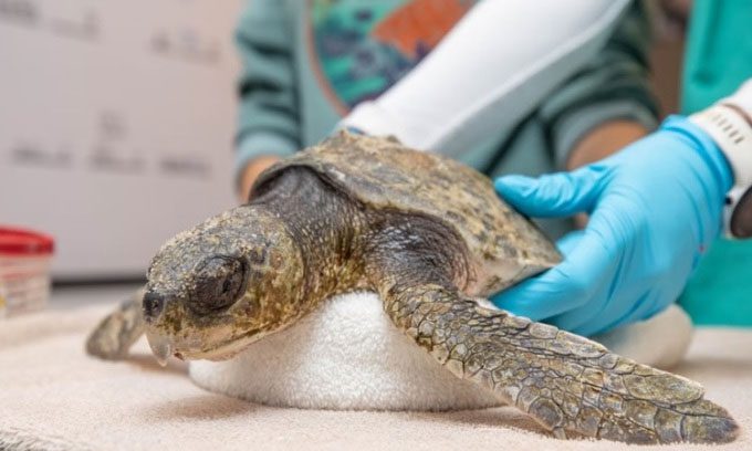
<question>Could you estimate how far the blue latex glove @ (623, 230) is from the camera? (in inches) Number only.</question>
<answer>25.4</answer>
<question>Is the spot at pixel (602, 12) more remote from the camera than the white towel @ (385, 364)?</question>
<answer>Yes.</answer>
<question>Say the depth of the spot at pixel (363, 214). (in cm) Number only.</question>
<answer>62.0</answer>
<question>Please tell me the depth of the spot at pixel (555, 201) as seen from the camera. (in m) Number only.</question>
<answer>0.693</answer>
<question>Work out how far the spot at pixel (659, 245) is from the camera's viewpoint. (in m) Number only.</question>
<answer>0.665</answer>
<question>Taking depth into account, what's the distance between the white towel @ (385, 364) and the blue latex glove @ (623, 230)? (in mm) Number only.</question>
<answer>169</answer>
